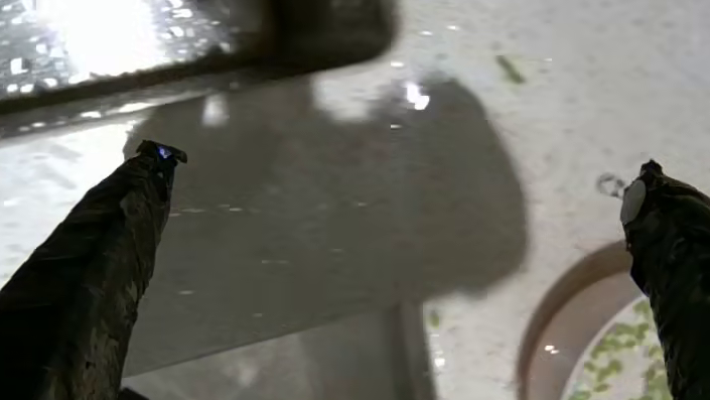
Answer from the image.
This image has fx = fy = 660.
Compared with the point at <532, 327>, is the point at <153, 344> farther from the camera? no
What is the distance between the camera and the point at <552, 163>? 314 mm
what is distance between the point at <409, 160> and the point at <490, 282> 74 mm
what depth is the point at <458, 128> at 297 mm
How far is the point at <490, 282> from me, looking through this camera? 316 mm
